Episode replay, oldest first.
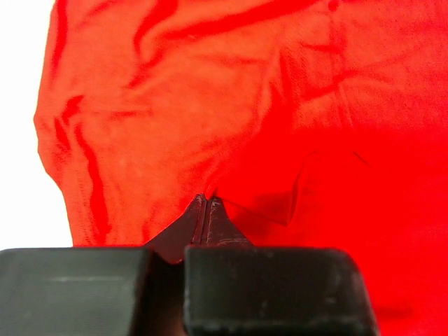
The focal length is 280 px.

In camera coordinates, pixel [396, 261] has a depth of 0.16 meters.
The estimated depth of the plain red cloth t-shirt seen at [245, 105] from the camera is 0.18 meters.
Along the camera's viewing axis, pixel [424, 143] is 0.15 meters out.
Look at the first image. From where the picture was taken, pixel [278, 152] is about 0.17 meters away.
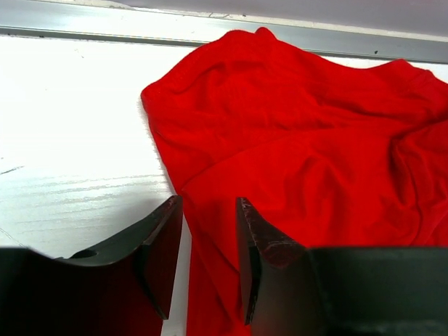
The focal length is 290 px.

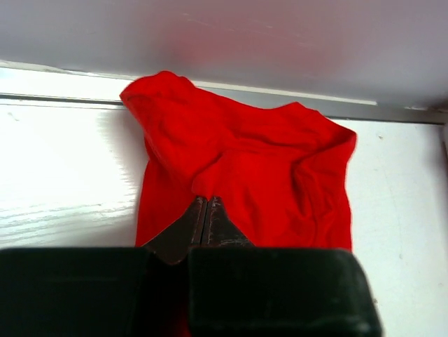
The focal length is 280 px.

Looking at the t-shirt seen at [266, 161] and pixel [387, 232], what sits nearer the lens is the t-shirt seen at [266, 161].
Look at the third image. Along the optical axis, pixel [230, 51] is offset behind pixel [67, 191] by 0.04 meters.
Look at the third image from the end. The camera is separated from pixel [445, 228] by 0.15 meters.
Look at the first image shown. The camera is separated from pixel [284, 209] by 0.17 meters.
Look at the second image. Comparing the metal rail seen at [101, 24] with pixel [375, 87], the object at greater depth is pixel [375, 87].
